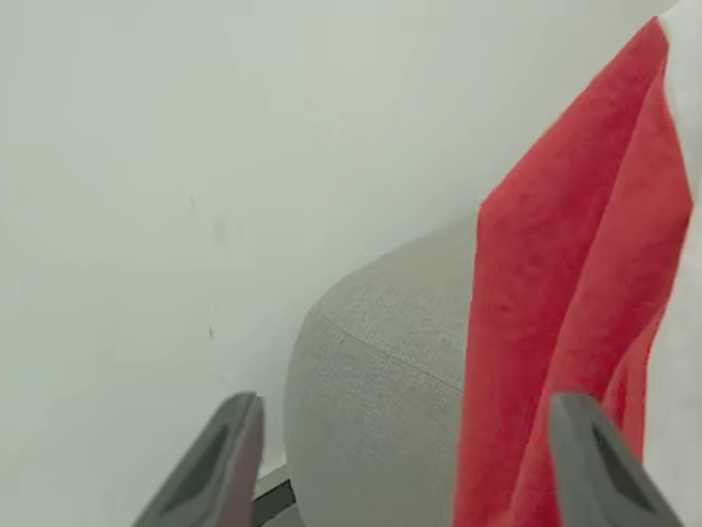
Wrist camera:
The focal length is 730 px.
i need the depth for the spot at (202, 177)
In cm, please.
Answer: It's about 65.3 centimeters away.
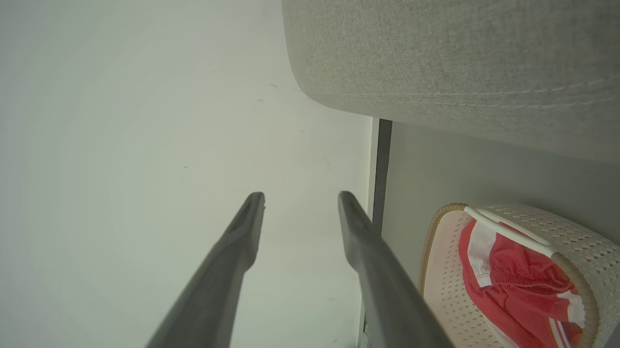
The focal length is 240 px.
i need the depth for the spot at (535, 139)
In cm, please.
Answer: It's about 12.0 centimeters away.
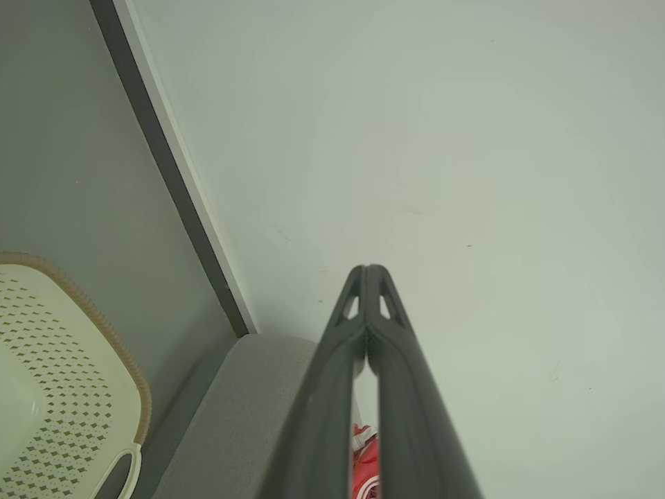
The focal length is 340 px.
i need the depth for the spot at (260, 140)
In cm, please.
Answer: It's about 58.4 centimeters away.
